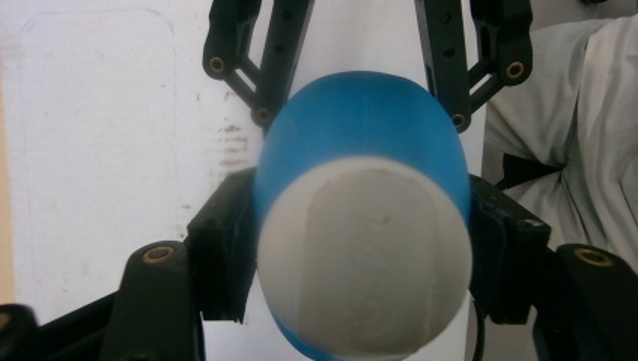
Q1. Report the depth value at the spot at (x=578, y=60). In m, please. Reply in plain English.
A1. Somewhere near 0.372 m.

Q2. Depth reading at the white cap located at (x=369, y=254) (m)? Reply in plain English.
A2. Around 0.067 m.

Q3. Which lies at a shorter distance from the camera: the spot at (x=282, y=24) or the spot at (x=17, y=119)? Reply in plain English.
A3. The nearer one is the spot at (x=282, y=24).

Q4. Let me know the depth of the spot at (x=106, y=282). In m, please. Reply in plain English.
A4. Roughly 0.361 m from the viewpoint.

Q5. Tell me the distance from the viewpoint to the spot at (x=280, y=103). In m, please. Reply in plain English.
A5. It's about 0.115 m away.

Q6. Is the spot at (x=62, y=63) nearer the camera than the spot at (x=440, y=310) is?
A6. no

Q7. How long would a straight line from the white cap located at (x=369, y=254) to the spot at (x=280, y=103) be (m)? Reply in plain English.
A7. Estimated: 0.068 m.

